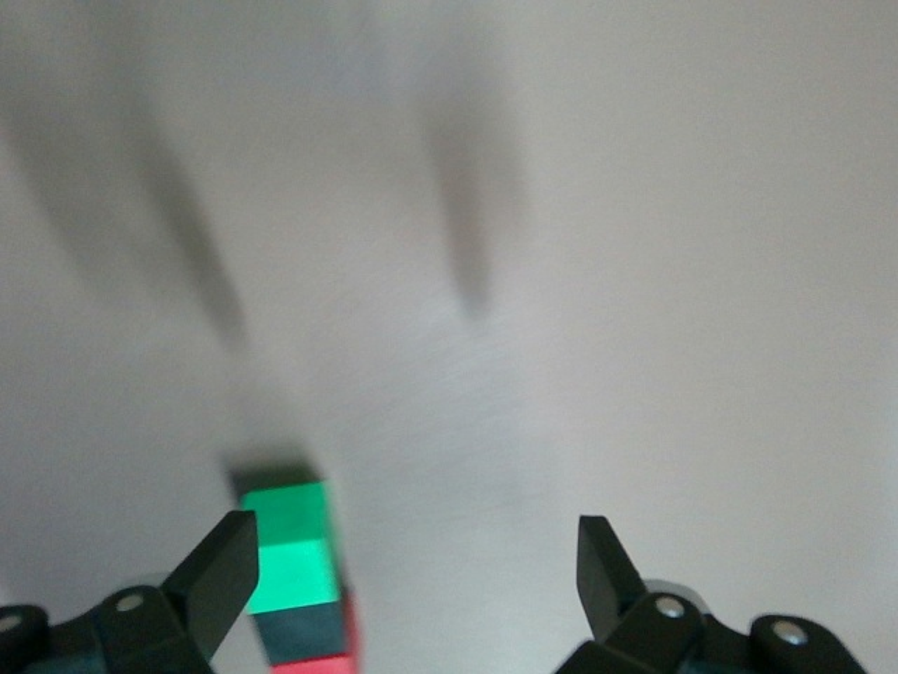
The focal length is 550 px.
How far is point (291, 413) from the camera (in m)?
0.214
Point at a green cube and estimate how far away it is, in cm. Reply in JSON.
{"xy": [298, 565], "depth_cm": 20.7}
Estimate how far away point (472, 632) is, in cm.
27.8
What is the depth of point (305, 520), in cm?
21.3
